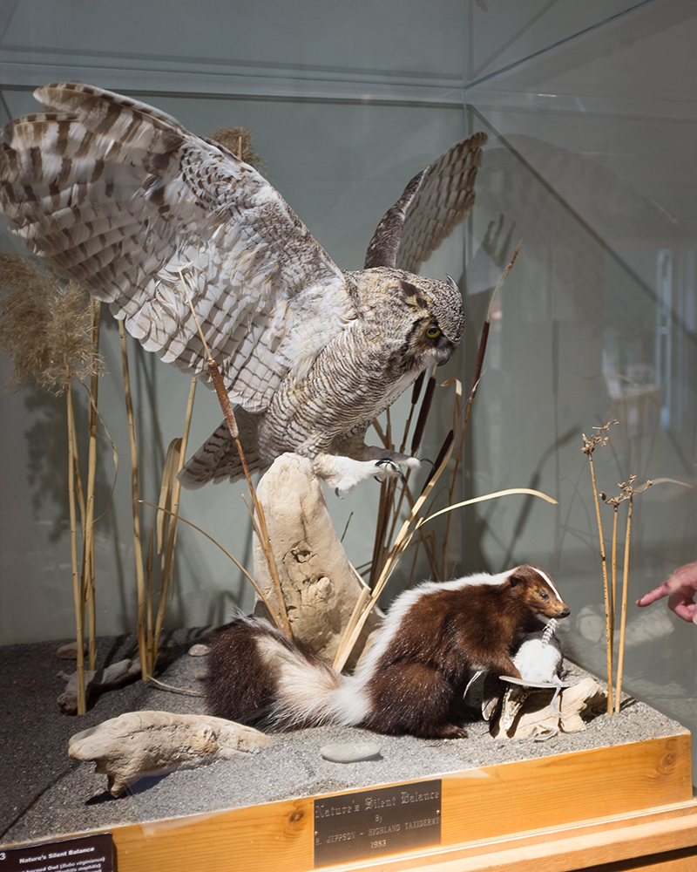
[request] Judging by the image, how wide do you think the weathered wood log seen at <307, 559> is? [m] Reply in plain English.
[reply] The width across the weathered wood log seen at <307, 559> works out to 0.14 m.
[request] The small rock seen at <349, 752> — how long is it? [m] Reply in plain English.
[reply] The true length of the small rock seen at <349, 752>, not its pixel size, is 0.08 m.
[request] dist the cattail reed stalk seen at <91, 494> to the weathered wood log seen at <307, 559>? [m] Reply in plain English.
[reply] The straight-line distance between the cattail reed stalk seen at <91, 494> and the weathered wood log seen at <307, 559> is 0.34 m.
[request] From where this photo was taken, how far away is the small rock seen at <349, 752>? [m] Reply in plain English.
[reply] The estimated depth of the small rock seen at <349, 752> from the camera is 1.47 m.
